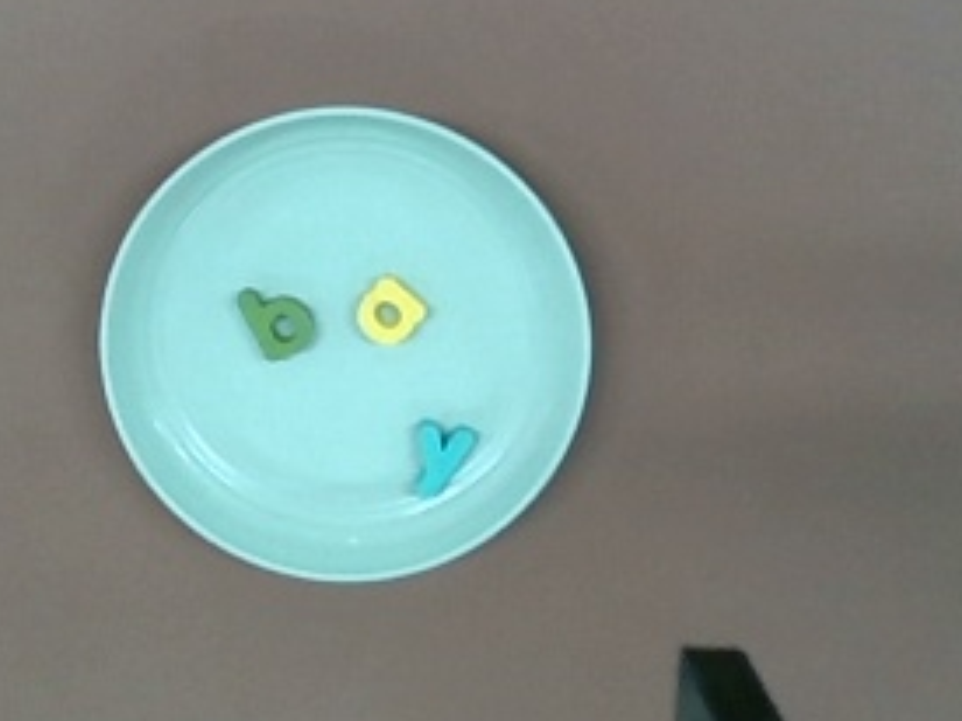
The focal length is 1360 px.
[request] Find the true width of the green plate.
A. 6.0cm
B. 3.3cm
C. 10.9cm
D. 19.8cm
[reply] D. 19.8cm
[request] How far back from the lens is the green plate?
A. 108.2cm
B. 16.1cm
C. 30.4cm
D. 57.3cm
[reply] D. 57.3cm
